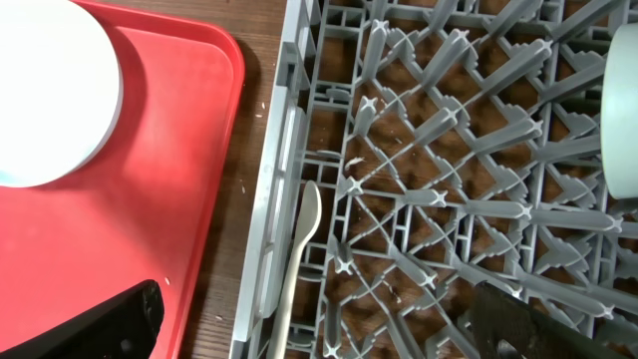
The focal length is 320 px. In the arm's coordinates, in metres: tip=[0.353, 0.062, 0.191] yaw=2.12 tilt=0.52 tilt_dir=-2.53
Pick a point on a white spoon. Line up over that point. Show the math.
White spoon: at (309, 218)
Going straight down, the gripper lands at: (324, 237)
Gap right in the image: about -0.012 m
Gap up in the image: about 0.017 m
Image right, in the arm's axes = (cos(yaw), sin(yaw)) = (cos(2.12), sin(2.12)) = (-0.522, 0.853)
Image up, in the arm's axes = (-sin(yaw), cos(yaw)) = (-0.853, -0.522)
Move = gap right * image right + gap up * image up = -0.012 * (-0.522, 0.853) + 0.017 * (-0.853, -0.522) = (-0.008, -0.019) m
New position = tip + move = (0.353, 0.062) + (-0.008, -0.019) = (0.345, 0.043) m
Distance to move = sqrt((-0.008)^2 + (-0.019)^2) = 0.021 m
Lined up to begin with (within 0.02 m)? 0.021 >= 0.02, so no
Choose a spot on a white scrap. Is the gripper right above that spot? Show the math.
White scrap: at (357, 160)
Going straight down, the gripper lands at: (324, 237)
Gap right in the image: about 0.029 m
Gap up in the image: about 0.069 m
Image right, in the arm's axes = (cos(yaw), sin(yaw)) = (cos(2.12), sin(2.12)) = (-0.522, 0.853)
Image up, in the arm's axes = (-sin(yaw), cos(yaw)) = (-0.853, -0.522)
Move = gap right * image right + gap up * image up = 0.029 * (-0.522, 0.853) + 0.069 * (-0.853, -0.522) = (-0.074, -0.011) m
New position = tip + move = (0.353, 0.062) + (-0.074, -0.011) = (0.279, 0.051) m
Distance to move = sqrt((-0.074)^2 + (-0.011)^2) = 0.075 m
Lined up (within 0.02 m)? 0.075 >= 0.02, so no
